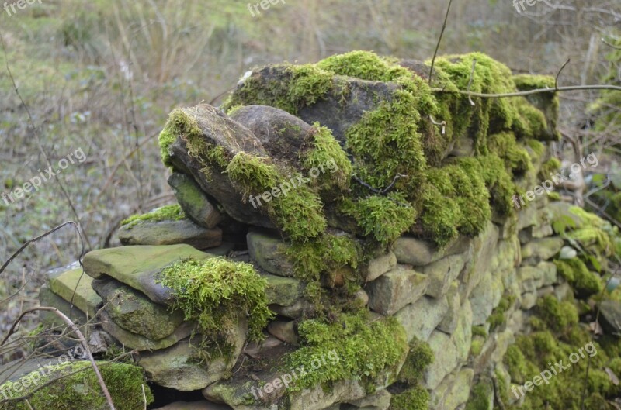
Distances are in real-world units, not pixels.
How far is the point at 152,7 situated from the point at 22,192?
5.82 meters

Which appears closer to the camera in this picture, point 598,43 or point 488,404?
point 488,404

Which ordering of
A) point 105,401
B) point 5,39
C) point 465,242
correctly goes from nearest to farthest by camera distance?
point 105,401
point 465,242
point 5,39

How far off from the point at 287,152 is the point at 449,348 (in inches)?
67.4

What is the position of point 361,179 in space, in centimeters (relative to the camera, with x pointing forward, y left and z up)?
(282, -28, 14)

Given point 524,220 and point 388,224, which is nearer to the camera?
point 388,224

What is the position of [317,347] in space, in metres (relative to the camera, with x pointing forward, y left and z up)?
(2.35, -0.03, -0.66)

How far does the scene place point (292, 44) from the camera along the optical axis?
1305 cm

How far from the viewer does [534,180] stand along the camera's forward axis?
452cm

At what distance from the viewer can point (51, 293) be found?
9.04 feet

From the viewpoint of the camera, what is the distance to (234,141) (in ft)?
8.09

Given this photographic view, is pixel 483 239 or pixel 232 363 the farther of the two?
pixel 483 239

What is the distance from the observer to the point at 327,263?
8.26 feet

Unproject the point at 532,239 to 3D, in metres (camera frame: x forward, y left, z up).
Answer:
(4.85, -2.12, -0.33)

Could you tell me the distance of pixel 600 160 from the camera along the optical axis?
7762 millimetres

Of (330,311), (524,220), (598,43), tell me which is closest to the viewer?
(330,311)

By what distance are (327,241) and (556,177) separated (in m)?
3.57

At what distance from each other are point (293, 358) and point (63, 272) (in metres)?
1.43

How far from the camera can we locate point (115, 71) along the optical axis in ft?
23.8

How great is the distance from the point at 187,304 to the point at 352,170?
1.15 m

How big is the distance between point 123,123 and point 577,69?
8.09 meters

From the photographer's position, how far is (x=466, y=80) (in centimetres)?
340

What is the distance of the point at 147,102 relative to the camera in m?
7.12
